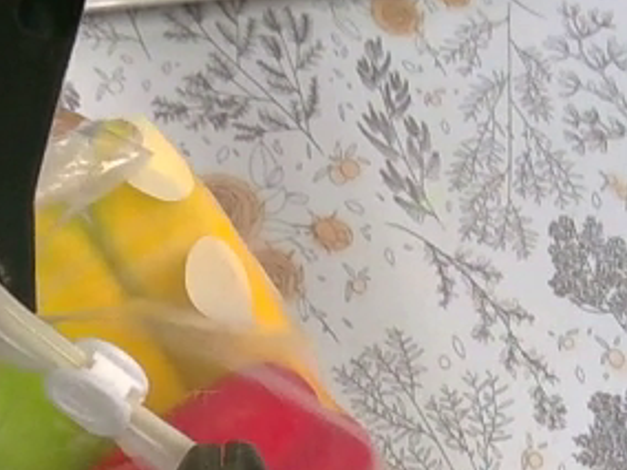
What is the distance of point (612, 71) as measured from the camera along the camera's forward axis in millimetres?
522

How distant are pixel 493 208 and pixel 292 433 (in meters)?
0.282

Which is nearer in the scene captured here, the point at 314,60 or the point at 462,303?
the point at 462,303

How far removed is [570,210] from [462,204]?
6.0cm

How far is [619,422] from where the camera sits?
42.9 cm

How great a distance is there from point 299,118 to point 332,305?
103 mm

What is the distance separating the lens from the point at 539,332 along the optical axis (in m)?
0.440

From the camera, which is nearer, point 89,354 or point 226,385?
point 89,354

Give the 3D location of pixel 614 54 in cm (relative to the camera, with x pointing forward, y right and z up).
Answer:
(52.8, 17.0, 10.1)

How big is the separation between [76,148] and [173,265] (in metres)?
0.037

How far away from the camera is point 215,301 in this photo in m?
0.222

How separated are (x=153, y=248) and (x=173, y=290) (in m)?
0.012

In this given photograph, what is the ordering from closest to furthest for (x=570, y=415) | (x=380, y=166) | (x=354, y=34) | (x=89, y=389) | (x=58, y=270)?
(x=89, y=389) < (x=58, y=270) < (x=570, y=415) < (x=380, y=166) < (x=354, y=34)

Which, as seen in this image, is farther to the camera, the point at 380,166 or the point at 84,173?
the point at 380,166

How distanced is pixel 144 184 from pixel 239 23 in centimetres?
27.2

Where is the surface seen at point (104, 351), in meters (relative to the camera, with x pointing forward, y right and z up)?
(0.146, -0.036, -0.020)

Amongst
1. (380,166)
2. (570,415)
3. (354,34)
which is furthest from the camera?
(354,34)

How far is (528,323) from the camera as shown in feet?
1.446

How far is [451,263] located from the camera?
44.5 cm

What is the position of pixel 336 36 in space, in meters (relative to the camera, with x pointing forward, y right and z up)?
(0.487, 0.011, 0.105)

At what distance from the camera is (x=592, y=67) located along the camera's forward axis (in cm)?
52.0

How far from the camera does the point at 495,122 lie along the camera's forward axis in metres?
0.488

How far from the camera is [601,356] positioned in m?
0.442
